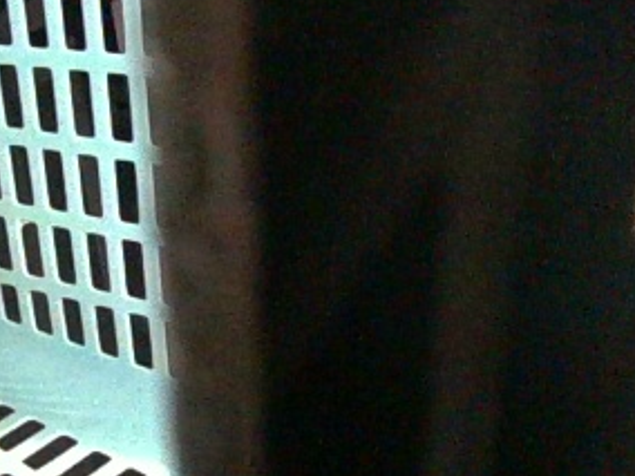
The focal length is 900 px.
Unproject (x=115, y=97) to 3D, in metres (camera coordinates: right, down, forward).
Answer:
(-0.062, -0.043, 0.272)

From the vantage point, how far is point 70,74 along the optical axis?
27.4cm

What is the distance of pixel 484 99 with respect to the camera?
0.086m

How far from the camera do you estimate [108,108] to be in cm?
27.2

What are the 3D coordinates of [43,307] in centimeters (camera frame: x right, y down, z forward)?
(-9.8, 2.5, 31.3)

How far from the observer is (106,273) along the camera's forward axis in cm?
29.3

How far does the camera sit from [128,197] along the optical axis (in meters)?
0.280

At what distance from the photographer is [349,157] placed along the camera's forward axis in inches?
3.47

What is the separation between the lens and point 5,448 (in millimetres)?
285

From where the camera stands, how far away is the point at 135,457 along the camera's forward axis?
0.282 m

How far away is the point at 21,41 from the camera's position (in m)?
0.276
